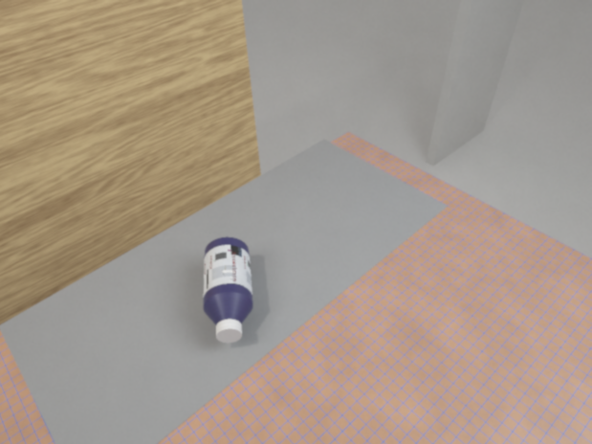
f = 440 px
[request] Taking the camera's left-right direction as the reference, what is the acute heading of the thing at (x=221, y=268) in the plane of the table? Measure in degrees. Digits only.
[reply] 82
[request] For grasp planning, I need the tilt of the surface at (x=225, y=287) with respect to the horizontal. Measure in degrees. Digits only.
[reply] 2
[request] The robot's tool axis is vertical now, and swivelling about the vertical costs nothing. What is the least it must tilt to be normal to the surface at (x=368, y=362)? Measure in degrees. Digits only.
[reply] 0
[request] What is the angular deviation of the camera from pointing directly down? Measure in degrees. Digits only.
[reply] 46
